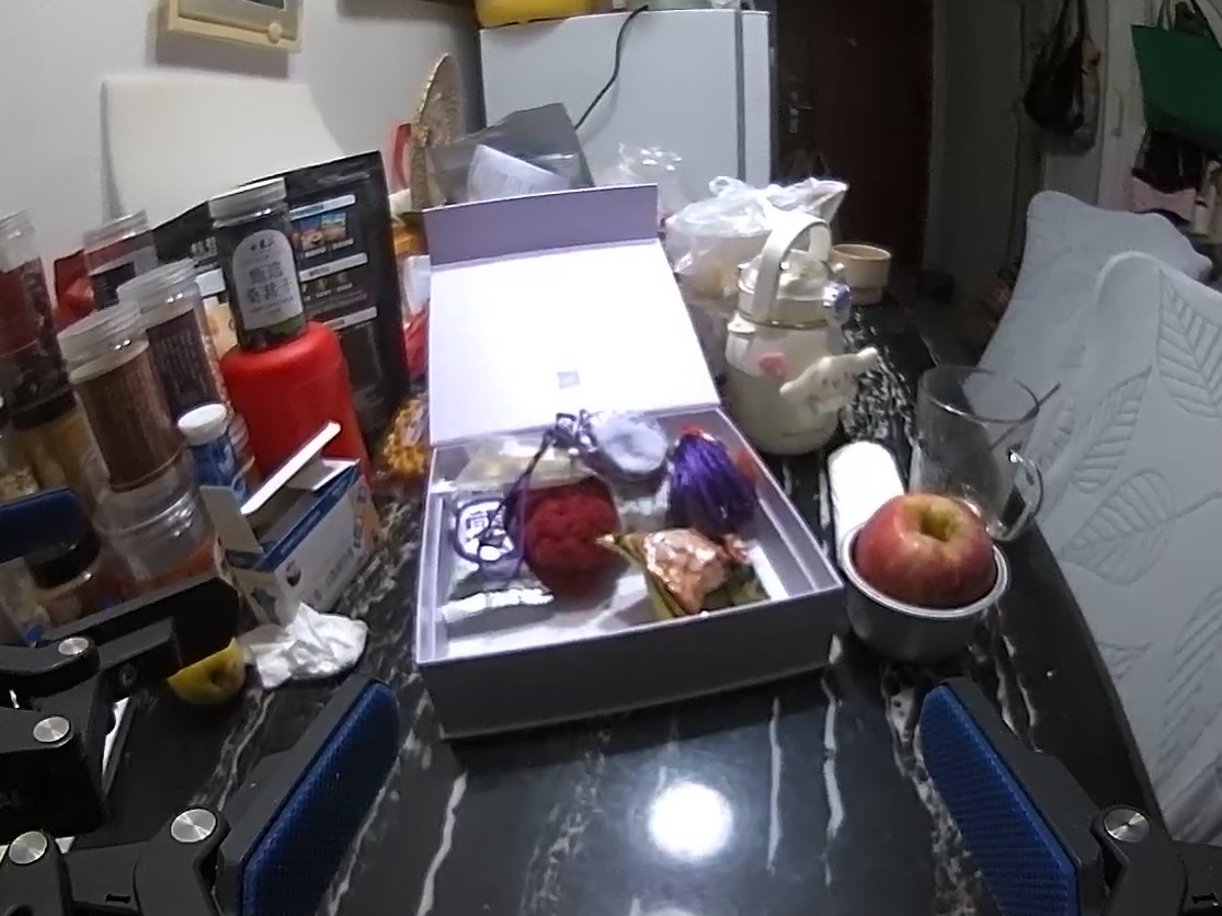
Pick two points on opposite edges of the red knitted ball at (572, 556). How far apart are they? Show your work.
True size ≈ 7.2 cm
Opposite edges: (572, 484), (572, 596)
Size in the image = 596 − 484 = 112 px
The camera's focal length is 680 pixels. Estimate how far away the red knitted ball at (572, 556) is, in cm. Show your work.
Depth = focal length × true size ÷ size in the image = 680 × 7.2 ÷ 112 = 43.7 cm
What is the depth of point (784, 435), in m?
0.54
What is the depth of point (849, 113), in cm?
331.6
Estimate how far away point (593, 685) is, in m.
0.33
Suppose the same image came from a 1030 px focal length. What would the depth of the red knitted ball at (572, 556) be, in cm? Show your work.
Depth = focal length × true size ÷ size in the image = 1030 × 7.2 ÷ 112 = 66.2 cm
